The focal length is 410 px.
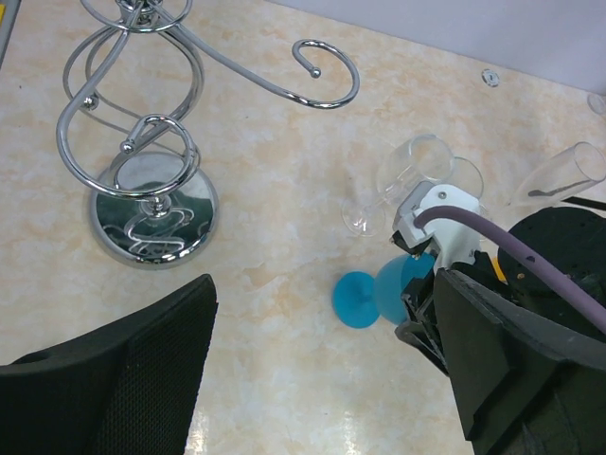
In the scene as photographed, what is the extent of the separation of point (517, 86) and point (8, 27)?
852 mm

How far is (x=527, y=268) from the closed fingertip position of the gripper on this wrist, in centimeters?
11.7

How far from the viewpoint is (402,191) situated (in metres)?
0.473

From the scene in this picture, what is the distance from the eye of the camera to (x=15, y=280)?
1.465 ft

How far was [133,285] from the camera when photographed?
1.564 ft

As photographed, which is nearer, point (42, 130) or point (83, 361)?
point (83, 361)

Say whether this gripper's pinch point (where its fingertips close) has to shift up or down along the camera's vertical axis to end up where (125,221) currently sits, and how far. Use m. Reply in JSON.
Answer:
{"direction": "up", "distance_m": 0.026}

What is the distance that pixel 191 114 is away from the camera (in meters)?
0.568

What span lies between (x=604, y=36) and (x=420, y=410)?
0.756m

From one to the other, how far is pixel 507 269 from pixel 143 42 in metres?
0.571

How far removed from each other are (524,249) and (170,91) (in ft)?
1.676

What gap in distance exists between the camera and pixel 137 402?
0.088 m

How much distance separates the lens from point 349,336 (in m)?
0.528

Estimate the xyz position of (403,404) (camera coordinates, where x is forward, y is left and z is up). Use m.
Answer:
(0.517, -0.130, -0.228)

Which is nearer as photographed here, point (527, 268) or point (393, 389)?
point (527, 268)

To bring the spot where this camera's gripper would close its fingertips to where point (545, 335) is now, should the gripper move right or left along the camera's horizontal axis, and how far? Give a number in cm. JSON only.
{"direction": "right", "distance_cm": 4.2}

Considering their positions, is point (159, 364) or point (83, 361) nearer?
point (83, 361)

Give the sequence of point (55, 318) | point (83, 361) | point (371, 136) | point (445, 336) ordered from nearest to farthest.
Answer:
point (83, 361) → point (445, 336) → point (55, 318) → point (371, 136)

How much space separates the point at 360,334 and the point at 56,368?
1.620 feet

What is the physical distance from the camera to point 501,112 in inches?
29.69

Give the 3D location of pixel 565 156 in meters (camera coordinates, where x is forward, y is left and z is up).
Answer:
(0.472, -0.319, 0.086)

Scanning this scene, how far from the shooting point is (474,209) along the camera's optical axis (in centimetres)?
28.4

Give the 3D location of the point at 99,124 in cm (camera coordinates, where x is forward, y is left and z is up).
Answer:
(52.8, 25.3, 12.9)

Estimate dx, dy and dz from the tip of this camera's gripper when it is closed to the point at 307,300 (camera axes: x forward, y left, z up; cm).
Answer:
(37.9, 0.4, -7.4)

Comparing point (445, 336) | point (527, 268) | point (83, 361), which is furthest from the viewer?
point (527, 268)

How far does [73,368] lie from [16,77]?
1.917 ft

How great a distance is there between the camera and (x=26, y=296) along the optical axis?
1.457ft
